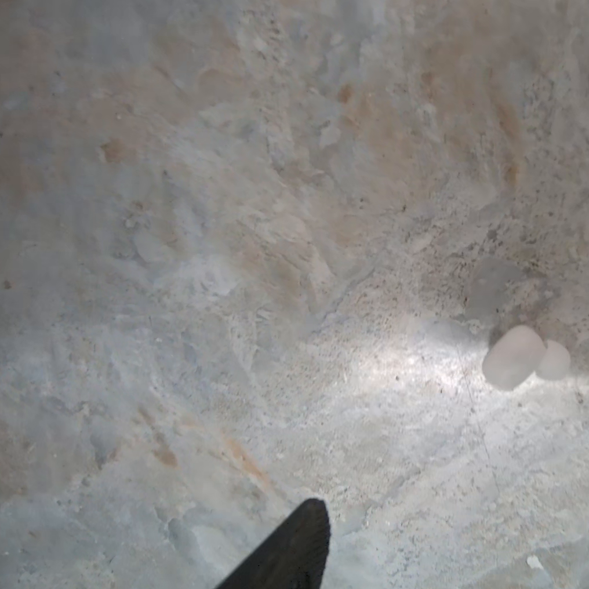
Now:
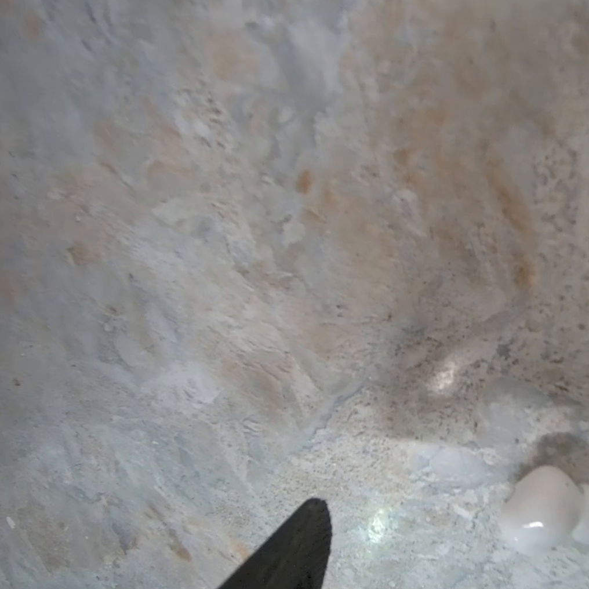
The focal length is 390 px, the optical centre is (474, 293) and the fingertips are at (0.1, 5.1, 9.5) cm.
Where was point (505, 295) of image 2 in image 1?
[497, 190]
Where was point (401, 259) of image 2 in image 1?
[418, 160]
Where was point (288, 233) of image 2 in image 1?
[325, 136]
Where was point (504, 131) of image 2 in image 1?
[505, 63]
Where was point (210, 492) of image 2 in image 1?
[210, 387]
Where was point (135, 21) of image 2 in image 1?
out of view
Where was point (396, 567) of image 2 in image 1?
[385, 442]
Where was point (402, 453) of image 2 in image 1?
[402, 330]
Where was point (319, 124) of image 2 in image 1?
[363, 48]
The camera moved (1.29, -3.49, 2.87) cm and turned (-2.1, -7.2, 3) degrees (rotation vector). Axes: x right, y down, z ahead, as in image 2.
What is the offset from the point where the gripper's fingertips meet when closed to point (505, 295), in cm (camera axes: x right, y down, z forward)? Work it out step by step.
Match in image 1: (497, 190)
Lens distortion: small
Corrected for the turn = (497, 190) rotated by (2.1, 7.2, -3) degrees = (541, 170)
Disparity in y = 170 − 295 = -125 px
Pixels from centre = 170 − 293 = -123 px
Depth = (focal length × move down − pixels from centre × move ahead) / disparity = (390 × (-3.49) − (-123) × 2.87) / (-125) = (-1361.1 − (-353.01)) / (-125) = -1008.09 / (-125) = 8.1 cm
Right of the camera = (x − centre x) × depth / focal length = (505 − 474) × 8.1 / 390 = 0.6 cm
Down from the camera = (y − centre y) × depth / focal length = (295 − 293) × 8.1 / 390 = 0.0 cm
From the fingertips = (right, down, depth) − fingertips = (0.6, 0.0, 8.1) − (0.1, 5.1, 9.5) = (0.5, -5.1, -1.4) cm
If I closed now, would that point be between the fingertips? no
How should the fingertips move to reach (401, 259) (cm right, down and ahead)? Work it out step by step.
Match in image 1: (418, 160)
Lens distortion: small, but non-square pixels can throw off triangulation
Estimated depth ≈ 9.2 cm
Right of the camera = (x − centre x) × depth / focal length = (401 − 474) × 9.2 / 390 = -1.7 cm
Down from the camera = (y − centre y) × depth / focal length = (259 − 293) × 9.2 / 390 = -0.8 cm
From the fingertips = (right, down, depth) − fingertips = (-1.7, -0.8, 9.2) − (0.1, 5.1, 9.5) = (-1.8, -5.9, -0.3) cm
If I closed now, would that point be between the fingertips? no
